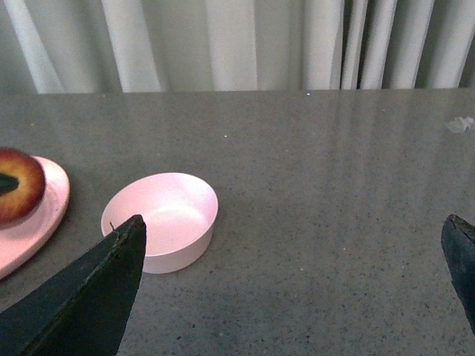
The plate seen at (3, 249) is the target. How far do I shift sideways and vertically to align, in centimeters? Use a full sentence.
Relative to where the gripper currently aims, the plate seen at (3, 249) lies 29.2 cm to the left and 22.1 cm down.

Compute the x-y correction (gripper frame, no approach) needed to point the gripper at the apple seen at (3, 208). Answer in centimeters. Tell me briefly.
Shift 24.5 cm to the left and 14.2 cm down.

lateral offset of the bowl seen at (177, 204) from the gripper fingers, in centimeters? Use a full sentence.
The lateral shift required before the jaws line up with the bowl seen at (177, 204) is 11.7 cm to the left.

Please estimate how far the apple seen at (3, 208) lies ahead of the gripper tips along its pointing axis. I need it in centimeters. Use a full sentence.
Ignoring sideways offset, the apple seen at (3, 208) is ahead of the fingertips along the gripper's pointing direction by 17.3 cm.

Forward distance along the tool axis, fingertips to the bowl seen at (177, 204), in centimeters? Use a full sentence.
For the fingertips to be even with the bowl seen at (177, 204), the arm must advance 27.1 cm.

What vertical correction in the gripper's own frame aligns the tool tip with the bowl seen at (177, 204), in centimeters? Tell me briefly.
You'd move 21.6 cm down.

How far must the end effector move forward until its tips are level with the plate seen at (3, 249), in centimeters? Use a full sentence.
Projected onto the approach axis, the distance from the fingertips to the plate seen at (3, 249) comes to 20.0 cm.

